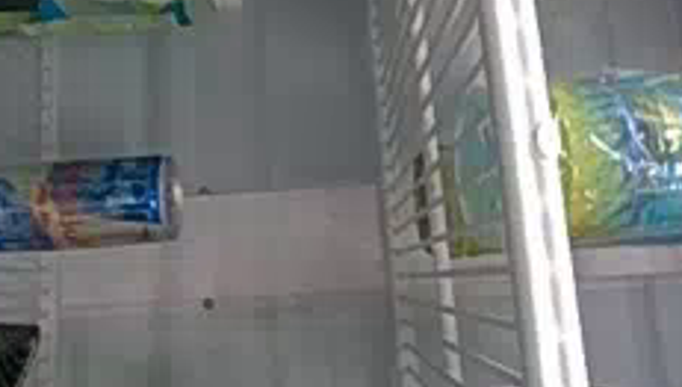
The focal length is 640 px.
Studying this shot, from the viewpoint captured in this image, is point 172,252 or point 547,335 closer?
point 547,335

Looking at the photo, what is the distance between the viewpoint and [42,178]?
35.0 cm

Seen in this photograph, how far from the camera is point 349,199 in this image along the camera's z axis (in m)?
0.52

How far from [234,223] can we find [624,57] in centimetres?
35.1

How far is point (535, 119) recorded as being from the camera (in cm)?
18.3

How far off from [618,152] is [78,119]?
443 millimetres

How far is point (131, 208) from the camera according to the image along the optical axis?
13.70 inches

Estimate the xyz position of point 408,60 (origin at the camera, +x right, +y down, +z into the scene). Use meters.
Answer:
(0.038, -0.076, 0.370)

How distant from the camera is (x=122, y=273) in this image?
506 millimetres

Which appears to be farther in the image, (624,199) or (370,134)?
(370,134)

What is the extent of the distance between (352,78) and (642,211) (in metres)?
0.33

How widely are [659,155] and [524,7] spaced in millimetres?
83

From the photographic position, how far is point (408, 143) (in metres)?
0.43

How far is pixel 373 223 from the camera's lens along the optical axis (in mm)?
515

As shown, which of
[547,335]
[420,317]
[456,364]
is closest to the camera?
[547,335]

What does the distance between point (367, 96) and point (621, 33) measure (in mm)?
218

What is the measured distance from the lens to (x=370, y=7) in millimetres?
531

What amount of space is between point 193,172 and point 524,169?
39.2cm

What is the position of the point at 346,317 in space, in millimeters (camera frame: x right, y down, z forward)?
(3, 98, 521)

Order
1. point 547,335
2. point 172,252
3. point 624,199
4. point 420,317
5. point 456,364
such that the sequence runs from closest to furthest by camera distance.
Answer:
point 547,335 < point 624,199 < point 456,364 < point 420,317 < point 172,252

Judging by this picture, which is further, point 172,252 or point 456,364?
point 172,252

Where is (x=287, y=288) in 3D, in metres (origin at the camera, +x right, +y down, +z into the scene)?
(-0.043, 0.074, 0.509)

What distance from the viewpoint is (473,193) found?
10.28 inches
